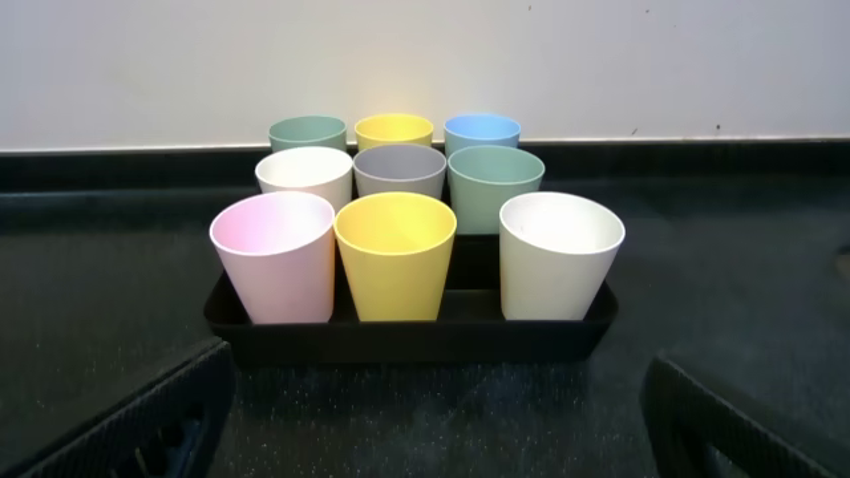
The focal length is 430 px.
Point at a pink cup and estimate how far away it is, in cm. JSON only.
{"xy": [272, 230], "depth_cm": 29.0}
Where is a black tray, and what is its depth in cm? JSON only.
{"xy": [470, 336], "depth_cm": 26.5}
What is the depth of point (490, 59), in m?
0.44
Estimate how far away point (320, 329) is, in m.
0.25
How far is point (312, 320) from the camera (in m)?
0.27
